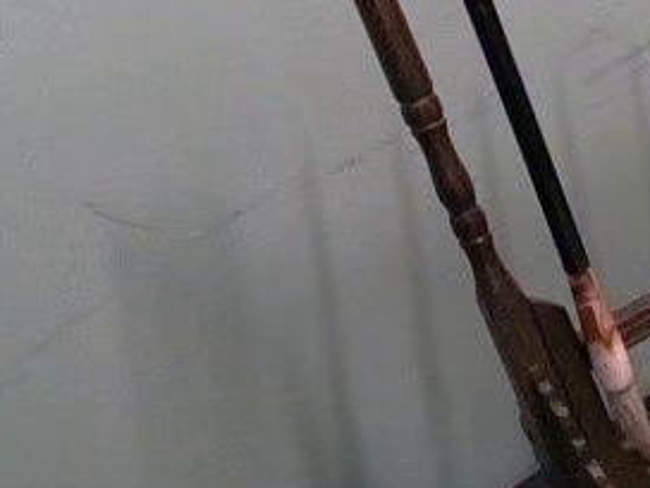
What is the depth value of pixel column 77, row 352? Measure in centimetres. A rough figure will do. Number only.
38

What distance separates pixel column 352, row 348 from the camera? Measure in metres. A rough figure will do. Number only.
0.40

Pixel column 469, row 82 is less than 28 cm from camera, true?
No

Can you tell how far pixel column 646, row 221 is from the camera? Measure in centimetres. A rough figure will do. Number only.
42

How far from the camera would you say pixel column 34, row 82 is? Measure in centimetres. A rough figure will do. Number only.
36

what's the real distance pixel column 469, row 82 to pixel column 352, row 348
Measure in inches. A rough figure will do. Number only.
5

